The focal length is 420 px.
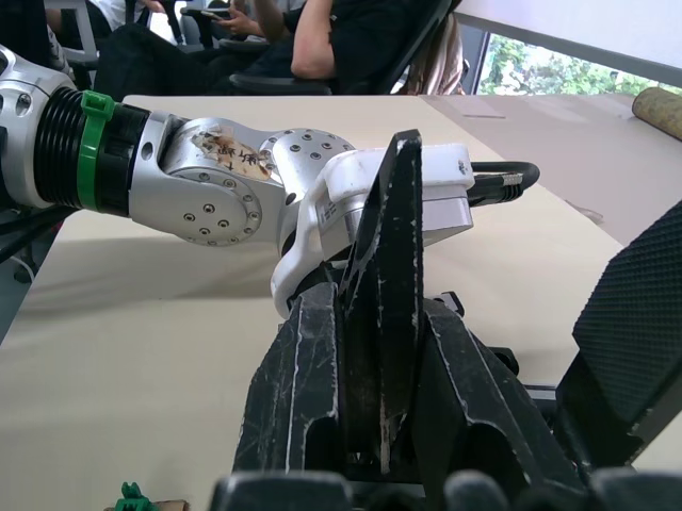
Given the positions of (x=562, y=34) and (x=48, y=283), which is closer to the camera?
(x=48, y=283)

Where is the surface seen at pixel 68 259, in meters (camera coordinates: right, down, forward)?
(-0.170, 0.004, 0.258)

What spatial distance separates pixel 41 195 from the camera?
0.665ft

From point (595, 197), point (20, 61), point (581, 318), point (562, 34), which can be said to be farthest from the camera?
point (562, 34)

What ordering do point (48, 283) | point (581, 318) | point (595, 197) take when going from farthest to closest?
point (595, 197), point (48, 283), point (581, 318)

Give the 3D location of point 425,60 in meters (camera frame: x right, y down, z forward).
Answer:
(0.255, -0.587, 1.262)

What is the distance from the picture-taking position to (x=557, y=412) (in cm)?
10.8

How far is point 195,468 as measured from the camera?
158 millimetres

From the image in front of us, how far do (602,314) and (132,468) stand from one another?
0.548 feet

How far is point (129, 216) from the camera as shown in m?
0.22

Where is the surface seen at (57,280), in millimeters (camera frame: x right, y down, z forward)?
(-166, 16, 241)

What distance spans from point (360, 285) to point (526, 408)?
0.03 metres

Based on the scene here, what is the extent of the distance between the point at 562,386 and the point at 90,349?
0.20 meters

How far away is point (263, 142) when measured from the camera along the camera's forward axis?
0.22m

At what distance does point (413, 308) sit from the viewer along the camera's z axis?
0.07 metres

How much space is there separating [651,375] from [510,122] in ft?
1.68

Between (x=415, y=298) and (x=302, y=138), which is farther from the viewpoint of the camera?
(x=302, y=138)

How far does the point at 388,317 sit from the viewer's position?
70mm

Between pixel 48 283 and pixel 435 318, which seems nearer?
pixel 435 318

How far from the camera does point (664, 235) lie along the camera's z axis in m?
0.08

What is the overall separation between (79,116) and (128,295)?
0.10 meters

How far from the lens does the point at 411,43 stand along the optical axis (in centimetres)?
111.1

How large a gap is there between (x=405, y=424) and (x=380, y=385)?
1.0 centimetres
